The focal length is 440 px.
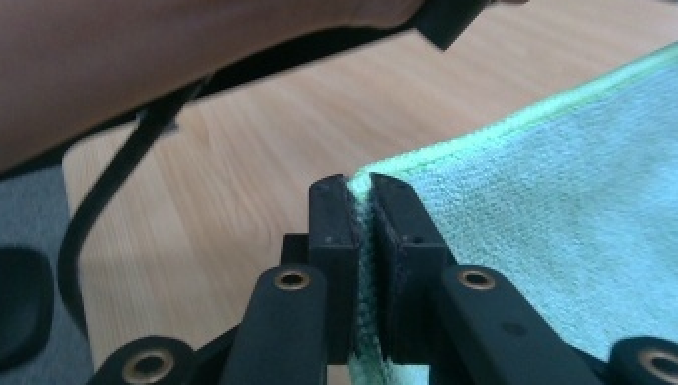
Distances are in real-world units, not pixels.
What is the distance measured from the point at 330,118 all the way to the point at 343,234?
0.267m

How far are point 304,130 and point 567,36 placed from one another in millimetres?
284

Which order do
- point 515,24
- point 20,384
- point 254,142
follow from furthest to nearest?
1. point 20,384
2. point 515,24
3. point 254,142

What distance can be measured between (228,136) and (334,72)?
0.122 metres

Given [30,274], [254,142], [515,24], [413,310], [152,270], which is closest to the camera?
[413,310]

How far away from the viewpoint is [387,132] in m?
0.323

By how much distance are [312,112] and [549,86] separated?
0.195m

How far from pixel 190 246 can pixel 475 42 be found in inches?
12.99

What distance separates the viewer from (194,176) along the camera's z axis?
29.7 centimetres

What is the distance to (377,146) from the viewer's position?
31.1 centimetres

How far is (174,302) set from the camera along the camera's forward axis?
22.3cm

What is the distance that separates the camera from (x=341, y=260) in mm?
77

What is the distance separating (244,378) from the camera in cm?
5.1

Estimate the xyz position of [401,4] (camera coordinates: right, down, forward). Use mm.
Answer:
(23, -69, 159)

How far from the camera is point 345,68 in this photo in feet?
1.309

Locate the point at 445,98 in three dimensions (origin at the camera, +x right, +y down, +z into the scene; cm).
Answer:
(8.6, -7.6, 35.2)

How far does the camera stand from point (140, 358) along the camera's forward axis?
55 millimetres

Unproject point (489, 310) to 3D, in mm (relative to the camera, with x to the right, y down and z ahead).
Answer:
(22, 17, 65)

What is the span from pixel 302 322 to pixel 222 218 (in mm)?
215

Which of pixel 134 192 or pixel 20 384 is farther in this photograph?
pixel 20 384

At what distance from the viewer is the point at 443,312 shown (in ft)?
0.229

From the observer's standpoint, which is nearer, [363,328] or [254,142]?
[363,328]

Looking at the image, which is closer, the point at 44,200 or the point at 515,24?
the point at 515,24
